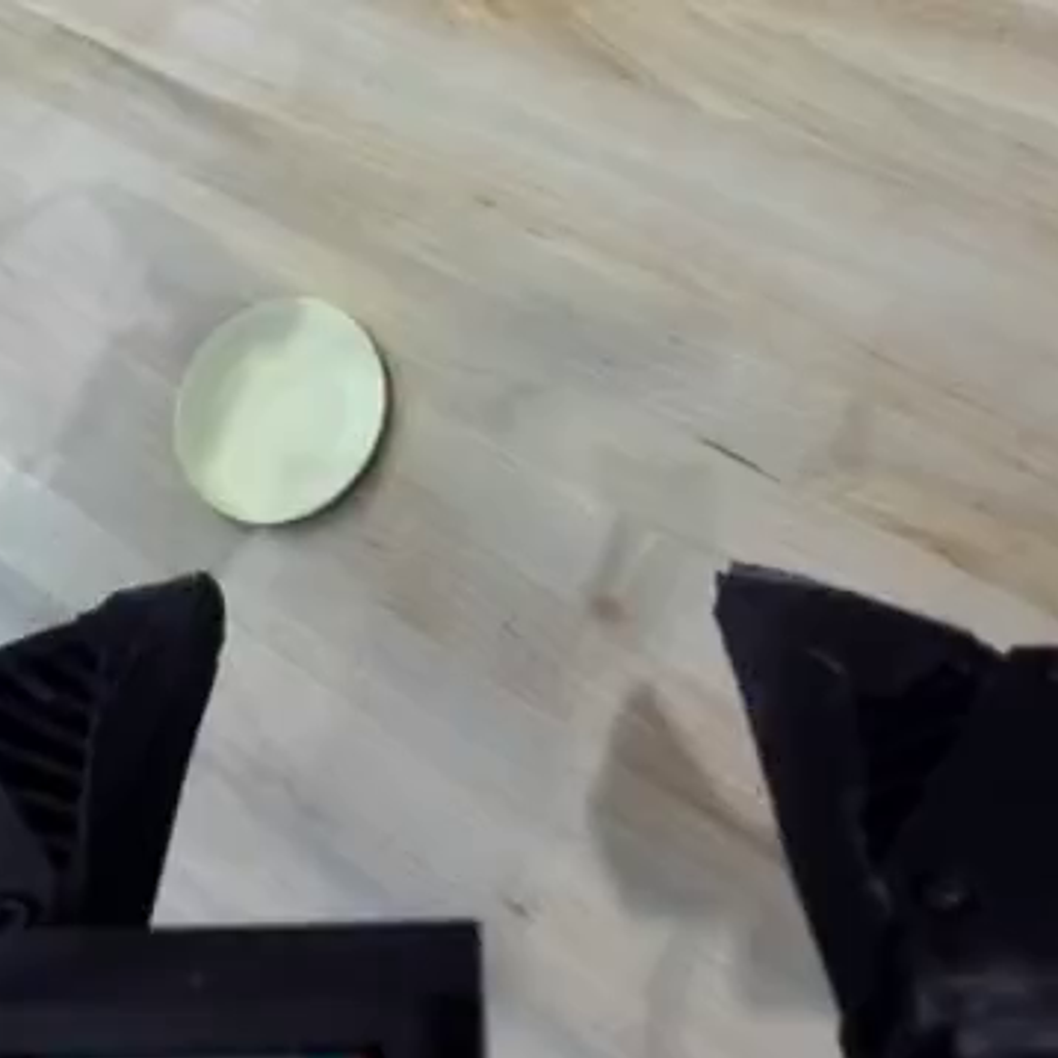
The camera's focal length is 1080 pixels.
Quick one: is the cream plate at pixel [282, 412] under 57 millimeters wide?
nope
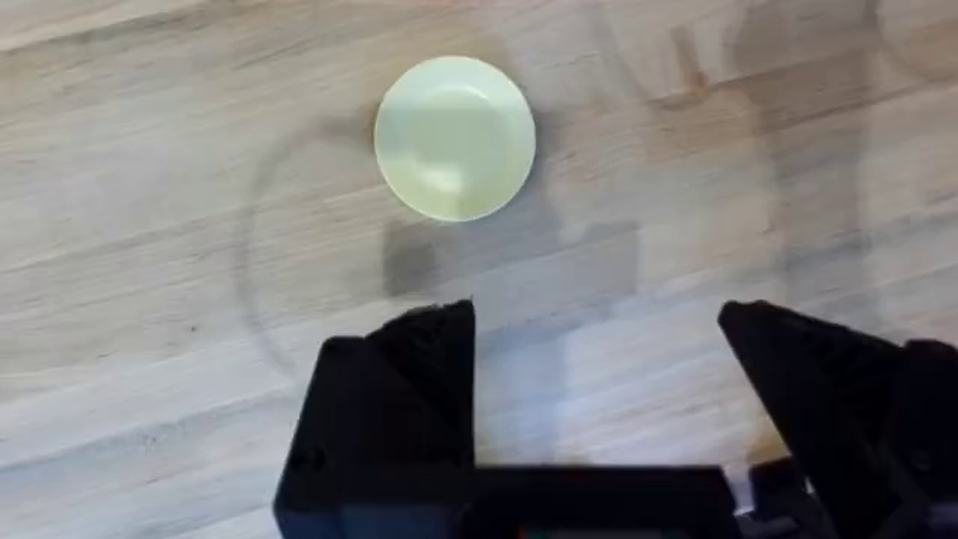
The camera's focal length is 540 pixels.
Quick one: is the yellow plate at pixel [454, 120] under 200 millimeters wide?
yep
